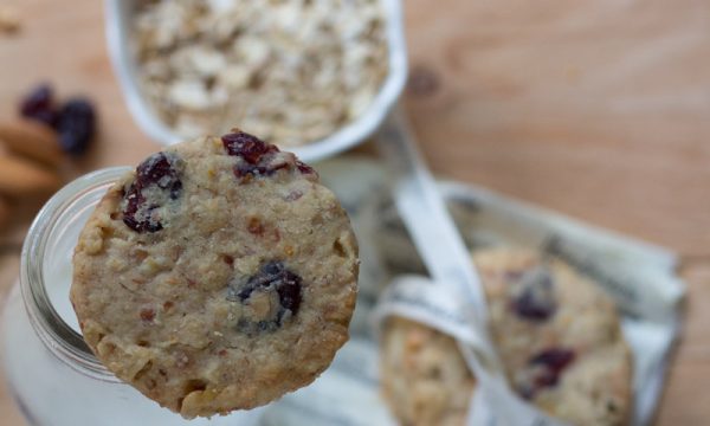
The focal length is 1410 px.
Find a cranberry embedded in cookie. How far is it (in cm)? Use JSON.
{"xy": [150, 193], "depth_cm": 28.8}
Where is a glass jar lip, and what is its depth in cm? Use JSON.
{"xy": [37, 283], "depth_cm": 30.6}
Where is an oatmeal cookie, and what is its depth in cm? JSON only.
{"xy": [215, 276], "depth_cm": 29.0}
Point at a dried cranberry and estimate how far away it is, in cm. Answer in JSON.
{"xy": [257, 156], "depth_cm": 29.2}
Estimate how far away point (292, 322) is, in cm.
29.0
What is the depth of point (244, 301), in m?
0.291
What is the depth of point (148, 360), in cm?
28.5
